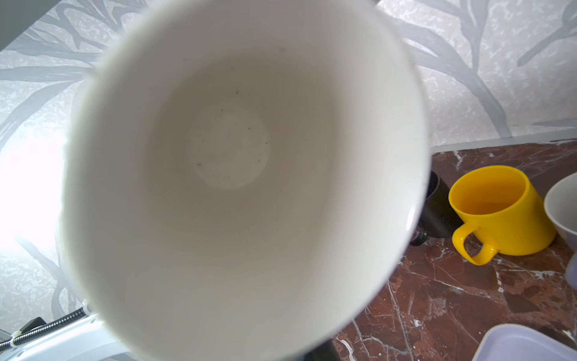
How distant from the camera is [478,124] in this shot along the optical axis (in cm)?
44.2

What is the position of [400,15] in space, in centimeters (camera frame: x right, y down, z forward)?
(22.8, -29.6, 38.5)

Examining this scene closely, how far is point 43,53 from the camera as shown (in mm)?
509

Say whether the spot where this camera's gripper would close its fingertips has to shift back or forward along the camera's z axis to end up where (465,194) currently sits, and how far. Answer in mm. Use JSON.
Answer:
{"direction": "forward", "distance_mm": 219}

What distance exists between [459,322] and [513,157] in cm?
29.6

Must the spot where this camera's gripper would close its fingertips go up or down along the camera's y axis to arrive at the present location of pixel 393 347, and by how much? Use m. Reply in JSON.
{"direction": "down", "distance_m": 0.203}

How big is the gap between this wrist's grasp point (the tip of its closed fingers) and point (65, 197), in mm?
87

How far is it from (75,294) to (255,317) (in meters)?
0.757

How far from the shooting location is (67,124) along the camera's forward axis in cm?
52.8

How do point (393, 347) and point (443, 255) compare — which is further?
point (443, 255)

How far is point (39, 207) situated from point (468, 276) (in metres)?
0.934

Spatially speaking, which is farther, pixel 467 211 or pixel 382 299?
pixel 382 299

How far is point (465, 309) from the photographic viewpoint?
294 mm

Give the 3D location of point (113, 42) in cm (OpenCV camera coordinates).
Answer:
(-45.6, -35.6, 55.2)

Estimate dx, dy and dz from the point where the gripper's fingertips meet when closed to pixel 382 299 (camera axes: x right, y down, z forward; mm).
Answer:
(200, 163, 300)

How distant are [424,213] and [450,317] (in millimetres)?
147

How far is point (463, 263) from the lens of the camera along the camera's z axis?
1.081 ft

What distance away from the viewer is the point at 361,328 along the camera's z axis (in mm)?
391

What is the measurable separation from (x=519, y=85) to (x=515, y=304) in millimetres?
335

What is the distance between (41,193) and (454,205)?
2.935 ft

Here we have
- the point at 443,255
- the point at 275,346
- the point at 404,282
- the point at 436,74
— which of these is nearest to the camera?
the point at 275,346

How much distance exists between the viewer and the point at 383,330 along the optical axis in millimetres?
361

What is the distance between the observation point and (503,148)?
0.394 meters

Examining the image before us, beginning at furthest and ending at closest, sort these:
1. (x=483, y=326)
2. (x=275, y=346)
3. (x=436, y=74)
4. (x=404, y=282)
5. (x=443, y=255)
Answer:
(x=436, y=74) > (x=404, y=282) > (x=443, y=255) > (x=483, y=326) > (x=275, y=346)

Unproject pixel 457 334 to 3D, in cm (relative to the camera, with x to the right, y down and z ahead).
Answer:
(24.9, 20.0, 28.5)

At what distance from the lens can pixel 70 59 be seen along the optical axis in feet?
1.722

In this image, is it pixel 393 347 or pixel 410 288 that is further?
pixel 410 288
